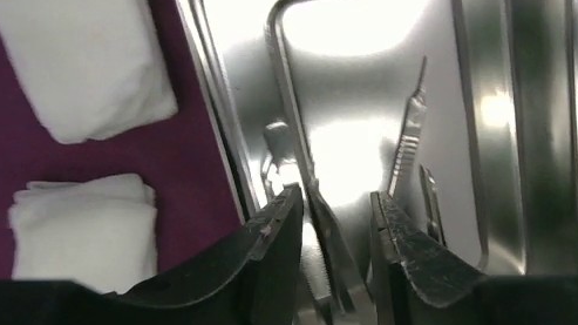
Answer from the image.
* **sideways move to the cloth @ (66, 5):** 97 mm to the left
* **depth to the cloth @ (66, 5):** 163 mm
